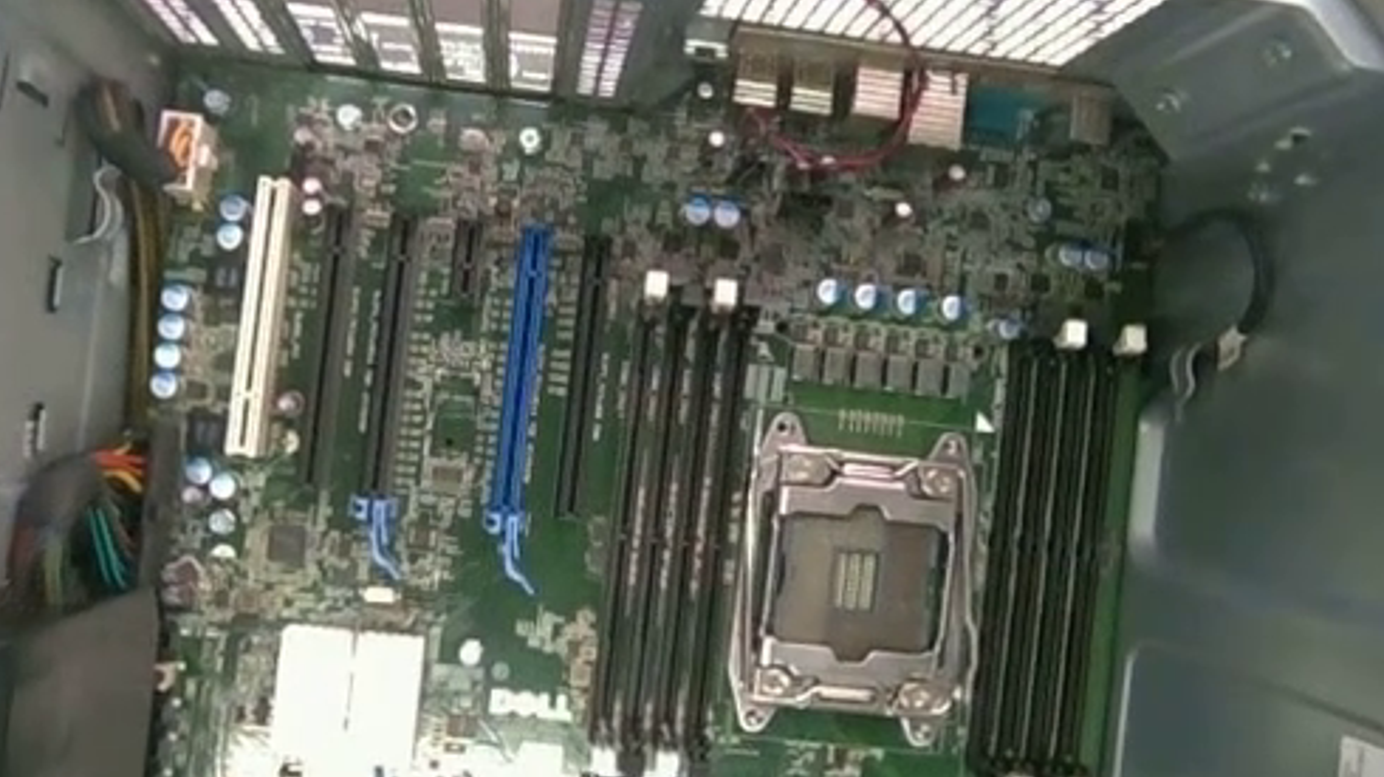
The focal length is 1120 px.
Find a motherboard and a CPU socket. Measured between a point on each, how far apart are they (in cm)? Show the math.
Motherboard: at (670, 442), depth ≈ 35.9 cm
CPU socket: at (854, 591), depth ≈ 36.1 cm
Offset across the image ≈ 7.7 cm
Depth offset = 36.1 − 35.9 = 0.2 cm
Straight-line distance = √(offset across the image² + depth offset²) = √(7.7² + 0.2²) = 7.7 cm
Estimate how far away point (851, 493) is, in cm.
35.8
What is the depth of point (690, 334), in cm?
35.8
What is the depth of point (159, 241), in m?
0.35
